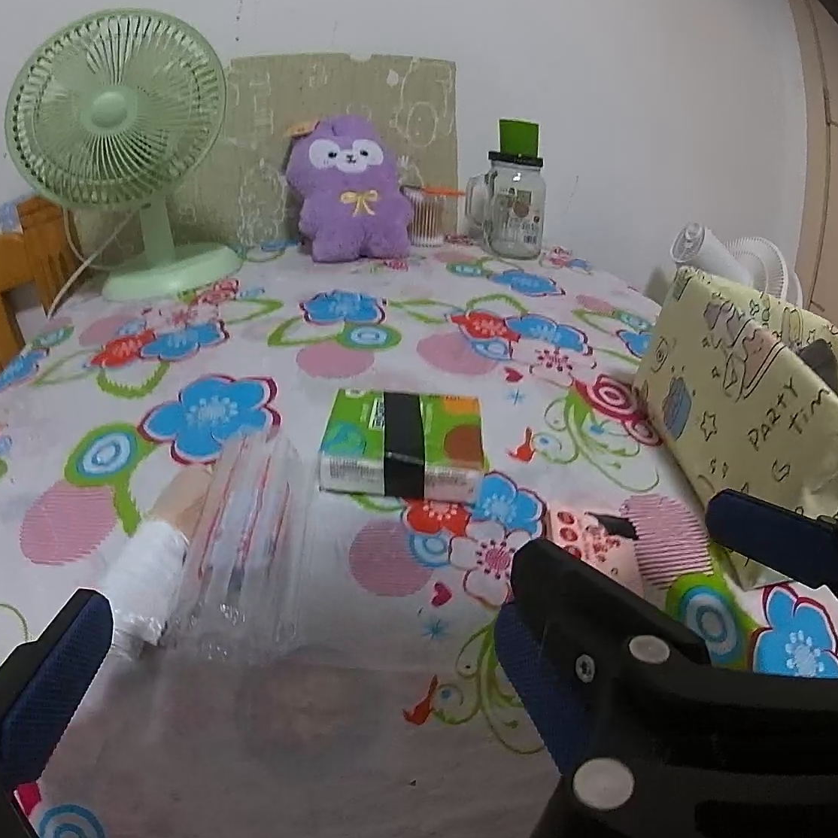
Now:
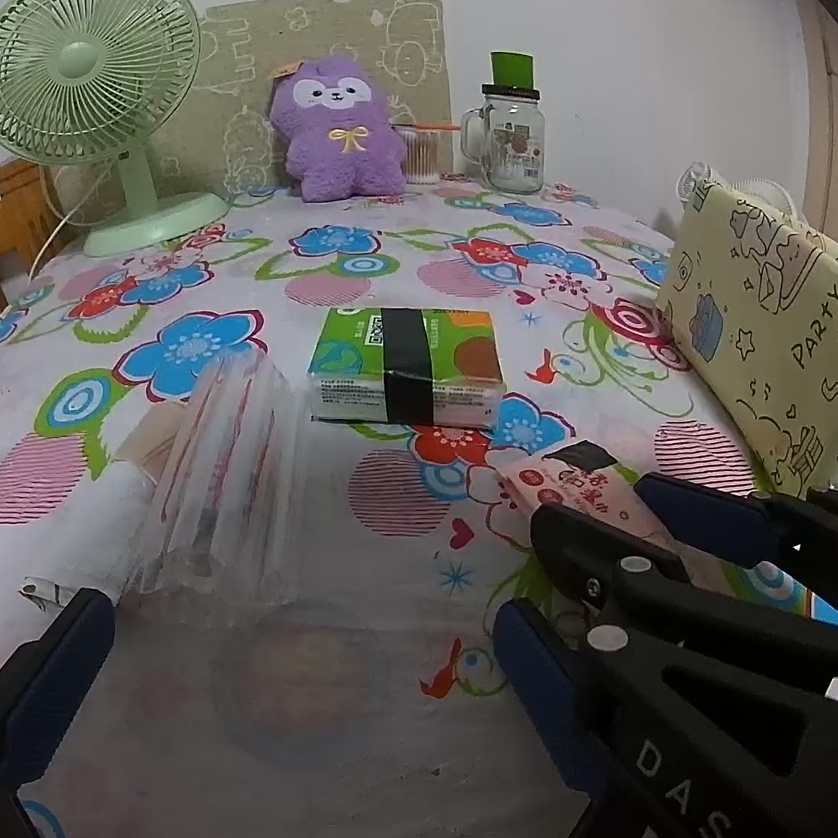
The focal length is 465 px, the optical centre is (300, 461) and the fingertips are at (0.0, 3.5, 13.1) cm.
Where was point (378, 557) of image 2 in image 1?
[371, 611]
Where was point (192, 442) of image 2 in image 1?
[221, 509]
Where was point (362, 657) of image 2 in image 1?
[357, 691]
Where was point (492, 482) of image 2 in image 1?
[470, 551]
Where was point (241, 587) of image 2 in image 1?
[261, 633]
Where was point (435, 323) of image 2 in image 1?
[430, 409]
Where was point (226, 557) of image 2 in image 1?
[251, 608]
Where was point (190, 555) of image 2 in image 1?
[222, 606]
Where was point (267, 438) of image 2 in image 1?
[283, 507]
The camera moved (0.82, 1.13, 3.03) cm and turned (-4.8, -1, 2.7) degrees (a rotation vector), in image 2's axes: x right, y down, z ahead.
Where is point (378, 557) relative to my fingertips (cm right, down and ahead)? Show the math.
Match in image 1: (371, 611)
Lens distortion: too large to triangulate
Depth by eye ≈ 13.6 cm
Right of the camera = (x - centre x) × depth / focal length = (378 - 300) × 13.6 / 465 = 2.3 cm
Down from the camera = (y - centre y) × depth / focal length = (557 - 461) × 13.6 / 465 = 2.8 cm
From the fingertips = (right, down, depth) - fingertips = (2.3, 2.8, 13.6) - (0.0, 3.5, 13.1) = (2.3, -0.7, 0.5) cm
Would the fingertips close on that exact spot? maybe
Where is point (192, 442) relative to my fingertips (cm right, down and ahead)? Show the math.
Match in image 1: (221, 509)
Lens distortion: small
Corrected for the turn = (221, 509) rotated by (4.8, 1, -2.7) degrees = (231, 473)
Parallax in x = 231 - 192 = 39 px
Pixels from centre = 231 - 300 = -69 px
Depth = (focal length × move right - pixels from centre × move ahead) / parallax = (465 × 0.82 - (-69) × 3.03) / 39 = (381.3 - (-209.07)) / 39 = 590.37 / 39 = 15.1 cm
Right of the camera = (x - centre x) × depth / focal length = (192 - 300) × 15.1 / 465 = -3.5 cm
Down from the camera = (y - centre y) × depth / focal length = (442 - 461) × 15.1 / 465 = -0.6 cm
From the fingertips = (right, down, depth) - fingertips = (-3.5, -0.6, 15.1) - (0.0, 3.5, 13.1) = (-3.5, -4.1, 2.0) cm
Would the fingertips close on that exact spot? no
